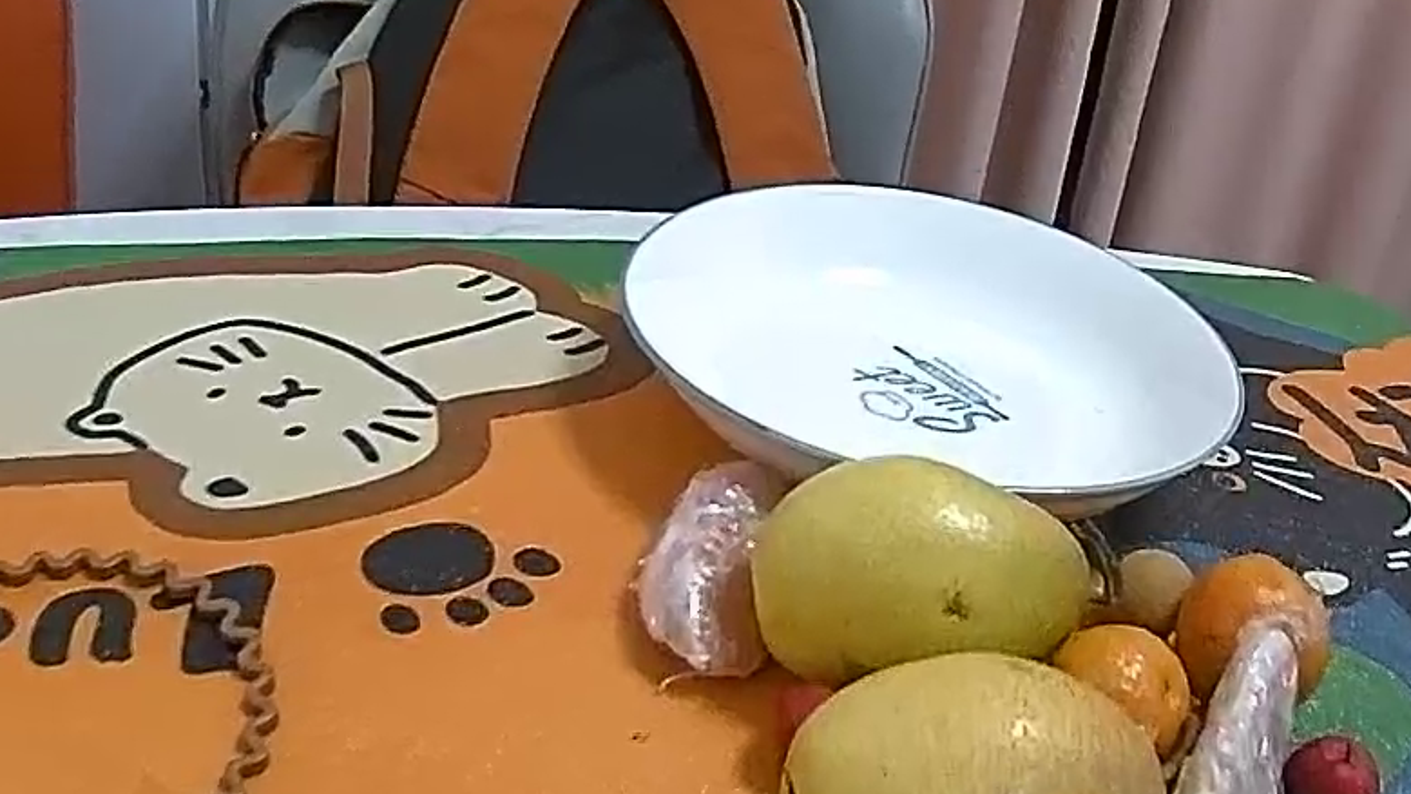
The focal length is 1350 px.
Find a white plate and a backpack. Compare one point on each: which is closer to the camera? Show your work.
White plate: at (819, 319), depth ≈ 48.9 cm
Backpack: at (547, 66), depth ≈ 75.0 cm
Compare the depths: 48.9 < 75.0
Answer: white plate
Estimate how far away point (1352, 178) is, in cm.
188.7
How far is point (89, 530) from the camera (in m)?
0.347
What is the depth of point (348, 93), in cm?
71.3
